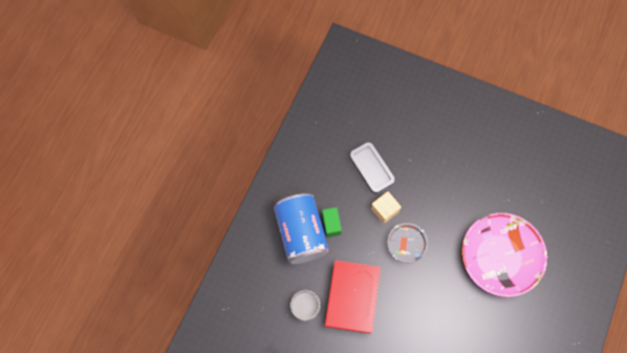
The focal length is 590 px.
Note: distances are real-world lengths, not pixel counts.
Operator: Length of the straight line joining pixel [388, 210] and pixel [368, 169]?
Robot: roughly 10.1 cm
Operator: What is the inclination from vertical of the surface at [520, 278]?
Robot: roughly 48°
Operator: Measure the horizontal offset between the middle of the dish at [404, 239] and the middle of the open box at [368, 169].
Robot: roughly 15.8 cm
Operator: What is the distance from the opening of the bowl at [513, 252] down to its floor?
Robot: roughly 3.6 cm
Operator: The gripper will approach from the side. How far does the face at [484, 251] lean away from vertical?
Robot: roughly 90°
